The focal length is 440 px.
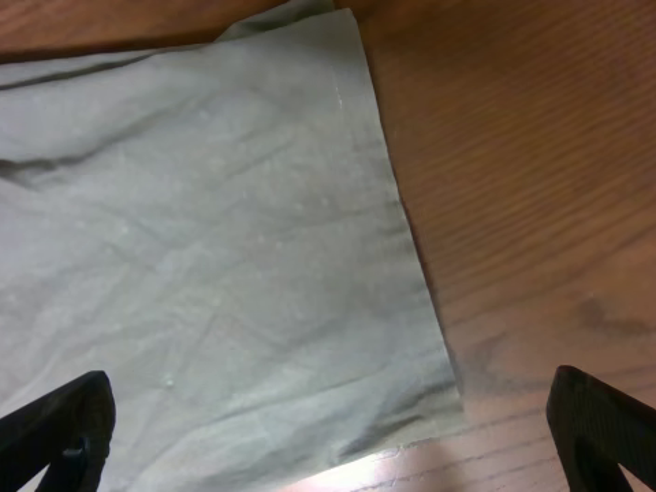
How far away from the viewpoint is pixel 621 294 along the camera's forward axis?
0.839ft

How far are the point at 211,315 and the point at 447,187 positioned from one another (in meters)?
0.152

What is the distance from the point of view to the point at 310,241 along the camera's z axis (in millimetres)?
249

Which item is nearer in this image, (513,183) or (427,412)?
(513,183)

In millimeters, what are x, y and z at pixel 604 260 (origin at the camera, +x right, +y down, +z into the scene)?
(158, 8, 251)

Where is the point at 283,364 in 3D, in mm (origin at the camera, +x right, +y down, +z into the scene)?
(-26, 70, 264)

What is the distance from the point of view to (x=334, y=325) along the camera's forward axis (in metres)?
0.259

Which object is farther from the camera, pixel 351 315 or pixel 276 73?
pixel 351 315

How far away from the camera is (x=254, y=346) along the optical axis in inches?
10.29

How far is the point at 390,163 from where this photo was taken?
9.46 inches

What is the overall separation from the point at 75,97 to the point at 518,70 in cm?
23.4

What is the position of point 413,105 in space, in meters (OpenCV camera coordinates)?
(0.045, -0.074, 0.234)

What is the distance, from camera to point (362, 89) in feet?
0.762

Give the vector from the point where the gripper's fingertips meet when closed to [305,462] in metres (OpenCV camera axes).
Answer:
(-0.014, 0.101, 0.182)

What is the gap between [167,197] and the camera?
243mm

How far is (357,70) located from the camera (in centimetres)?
23.0

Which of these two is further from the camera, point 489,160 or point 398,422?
point 398,422

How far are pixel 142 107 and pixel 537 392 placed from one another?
0.280 metres

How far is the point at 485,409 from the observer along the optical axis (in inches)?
10.65

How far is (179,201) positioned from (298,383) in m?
0.127

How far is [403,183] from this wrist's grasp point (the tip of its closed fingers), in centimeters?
16.8

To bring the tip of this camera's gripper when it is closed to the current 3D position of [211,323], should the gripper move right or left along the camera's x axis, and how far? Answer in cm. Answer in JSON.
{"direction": "left", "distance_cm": 6.8}

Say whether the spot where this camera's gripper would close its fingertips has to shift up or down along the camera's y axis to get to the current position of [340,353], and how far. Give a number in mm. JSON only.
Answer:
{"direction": "down", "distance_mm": 29}

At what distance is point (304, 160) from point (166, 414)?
0.575 ft
